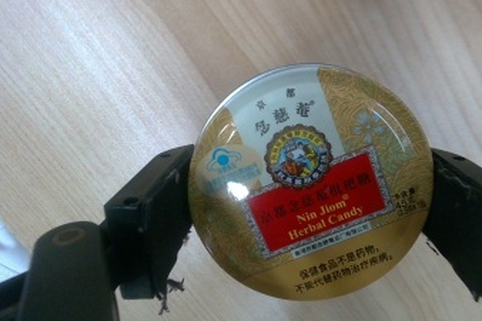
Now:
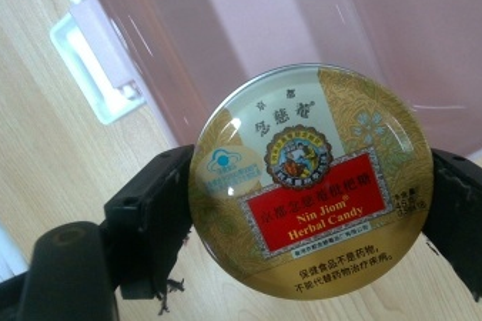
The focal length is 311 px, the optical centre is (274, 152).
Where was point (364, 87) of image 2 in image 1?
moved
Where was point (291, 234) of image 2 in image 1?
moved
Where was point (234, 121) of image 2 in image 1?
moved
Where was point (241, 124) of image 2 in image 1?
moved
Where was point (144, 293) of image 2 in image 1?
on the gripper
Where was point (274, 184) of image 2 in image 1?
moved
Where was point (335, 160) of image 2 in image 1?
moved
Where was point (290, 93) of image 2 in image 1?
moved
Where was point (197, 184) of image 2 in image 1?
moved
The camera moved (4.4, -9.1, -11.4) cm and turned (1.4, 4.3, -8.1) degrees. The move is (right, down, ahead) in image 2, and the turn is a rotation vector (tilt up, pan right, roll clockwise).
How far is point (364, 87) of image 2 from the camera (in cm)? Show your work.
Match in image 1: it moved, so can't triangulate
Depth by eye ≈ 7.7 cm
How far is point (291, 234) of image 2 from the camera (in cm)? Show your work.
Match in image 1: it moved, so can't triangulate
Depth by eye ≈ 8.3 cm
